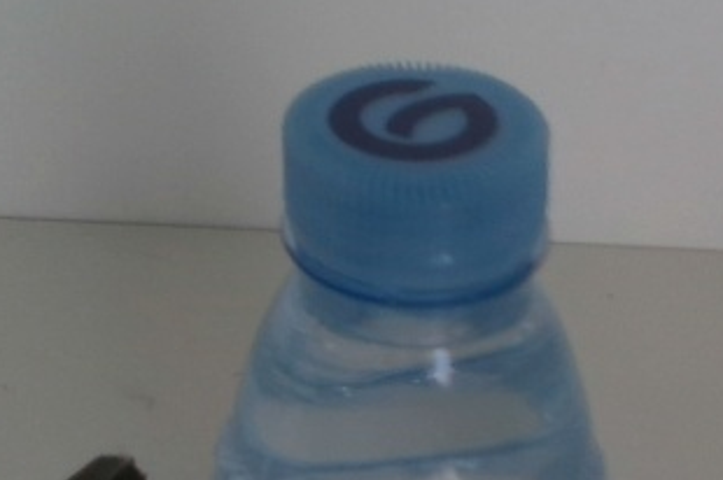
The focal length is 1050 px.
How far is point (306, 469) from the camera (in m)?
0.295
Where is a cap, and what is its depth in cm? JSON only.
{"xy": [413, 140], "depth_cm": 37.0}
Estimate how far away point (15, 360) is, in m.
0.327
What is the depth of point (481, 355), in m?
0.341
